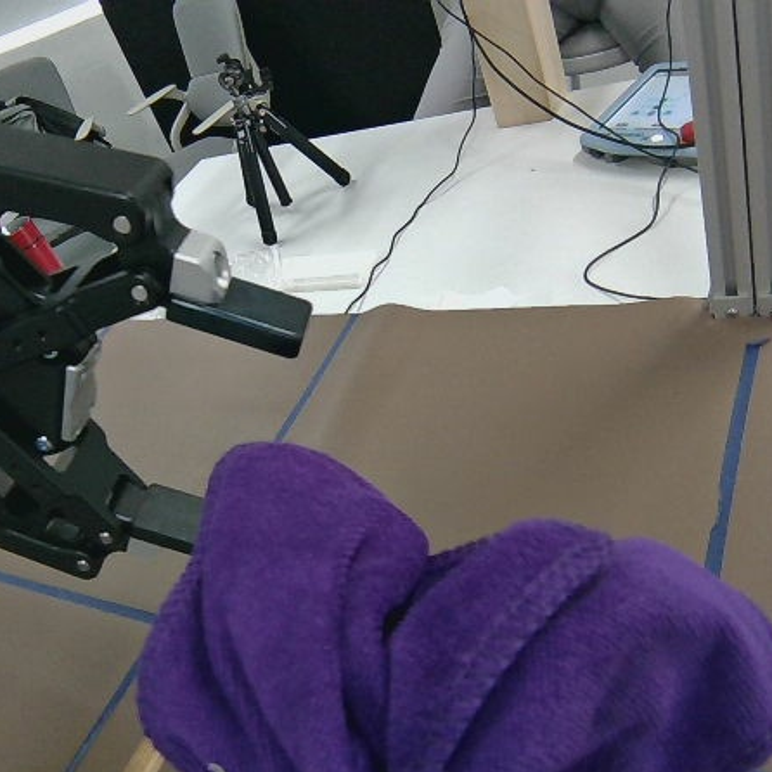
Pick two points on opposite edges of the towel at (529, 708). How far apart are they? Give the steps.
Physical size ≈ 12.6 cm
Edges: (162, 611), (751, 768)
Size in the image = √((751 - 162)² + (768 - 611)²) = 610 px
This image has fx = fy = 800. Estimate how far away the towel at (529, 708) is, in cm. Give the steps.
Depth = focal length · physical size / size in the image = 800 · 12.6 / 610 = 16.5 cm
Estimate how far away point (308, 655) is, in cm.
16.7
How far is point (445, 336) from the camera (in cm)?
79.7
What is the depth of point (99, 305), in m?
0.23
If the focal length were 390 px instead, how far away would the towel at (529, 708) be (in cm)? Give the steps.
Depth = focal length · physical size / size in the image = 390 · 12.6 / 610 = 8.1 cm
